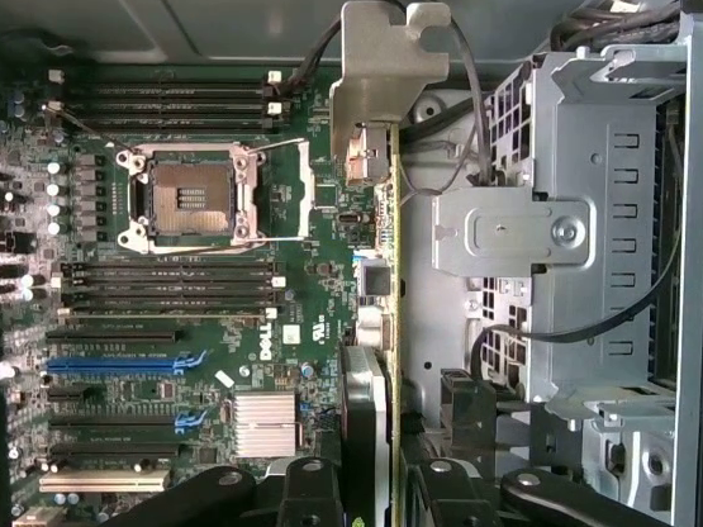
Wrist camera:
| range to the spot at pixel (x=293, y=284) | 35.1cm |
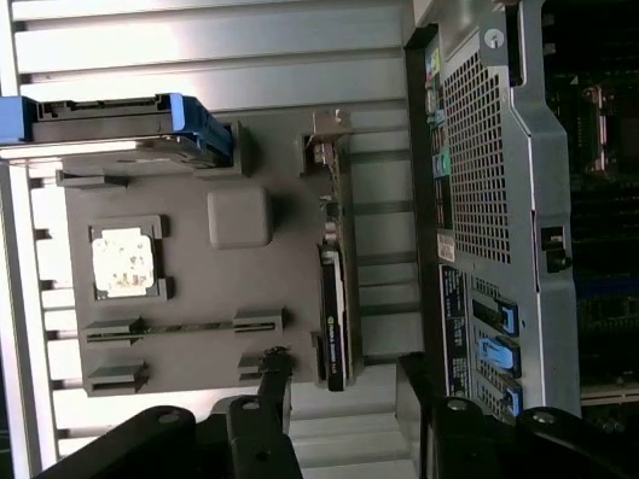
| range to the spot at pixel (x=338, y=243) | 29.5cm |
